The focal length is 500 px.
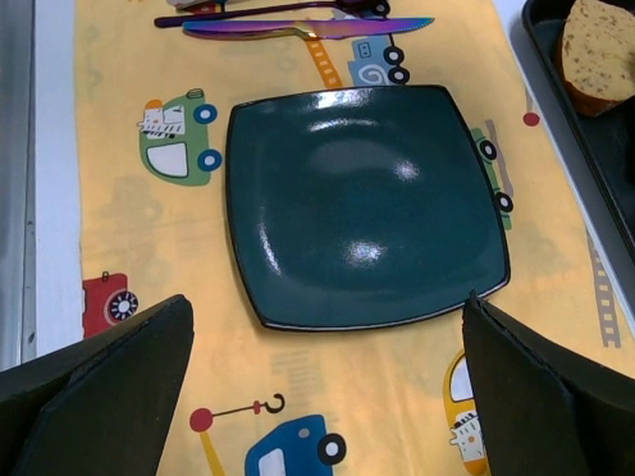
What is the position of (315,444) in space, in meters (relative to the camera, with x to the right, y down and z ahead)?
(-0.001, 0.126, 0.301)

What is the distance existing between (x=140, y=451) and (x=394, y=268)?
0.242 meters

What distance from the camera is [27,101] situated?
1.331ft

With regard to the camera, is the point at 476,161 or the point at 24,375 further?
the point at 476,161

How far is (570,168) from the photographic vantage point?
1.276ft

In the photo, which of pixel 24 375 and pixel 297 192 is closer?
pixel 24 375

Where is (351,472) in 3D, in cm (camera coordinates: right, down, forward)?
(2.0, 14.1, 29.5)

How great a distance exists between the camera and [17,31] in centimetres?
43.9

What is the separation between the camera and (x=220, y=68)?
418mm

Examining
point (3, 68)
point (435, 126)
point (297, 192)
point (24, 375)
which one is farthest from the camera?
point (3, 68)

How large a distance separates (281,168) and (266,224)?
4.5cm

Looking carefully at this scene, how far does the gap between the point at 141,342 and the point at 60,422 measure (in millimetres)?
32

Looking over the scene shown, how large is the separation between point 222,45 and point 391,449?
1.119ft

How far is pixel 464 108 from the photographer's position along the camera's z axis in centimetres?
41.0

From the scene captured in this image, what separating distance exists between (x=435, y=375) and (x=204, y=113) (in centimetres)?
26.2

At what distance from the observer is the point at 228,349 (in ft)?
1.061

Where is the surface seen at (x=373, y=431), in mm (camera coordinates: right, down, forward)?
(35, 120, 305)

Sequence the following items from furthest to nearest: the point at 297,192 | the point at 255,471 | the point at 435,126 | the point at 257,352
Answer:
the point at 435,126 > the point at 297,192 > the point at 257,352 > the point at 255,471

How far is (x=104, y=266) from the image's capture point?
34.5 cm

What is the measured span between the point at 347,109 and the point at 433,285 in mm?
148

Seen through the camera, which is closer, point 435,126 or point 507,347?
point 507,347

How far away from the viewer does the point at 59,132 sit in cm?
39.0

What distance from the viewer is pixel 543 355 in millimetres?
97
